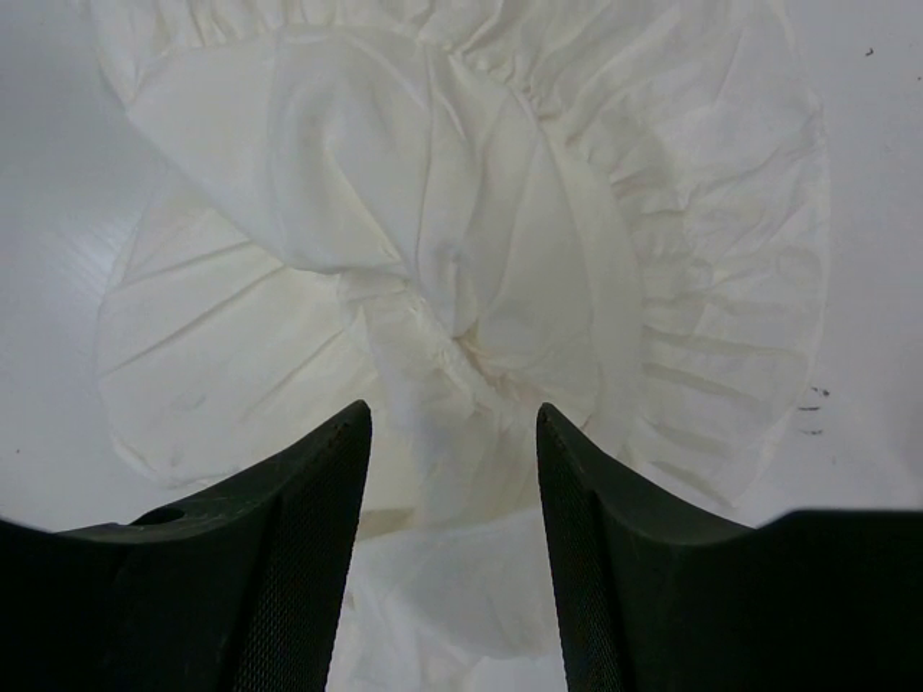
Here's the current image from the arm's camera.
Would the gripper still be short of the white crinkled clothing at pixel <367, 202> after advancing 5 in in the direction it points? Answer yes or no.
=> no
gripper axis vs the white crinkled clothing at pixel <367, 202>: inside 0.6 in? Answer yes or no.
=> no
